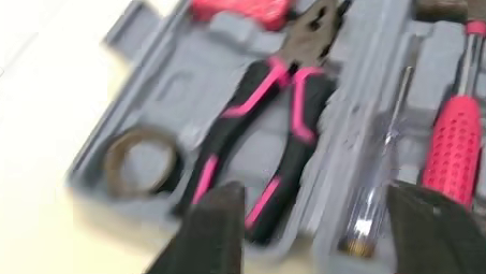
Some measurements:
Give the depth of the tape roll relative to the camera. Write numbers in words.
Twenty-two centimetres.
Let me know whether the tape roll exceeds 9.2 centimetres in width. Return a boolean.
False
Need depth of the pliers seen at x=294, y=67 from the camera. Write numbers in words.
Twenty-three centimetres.
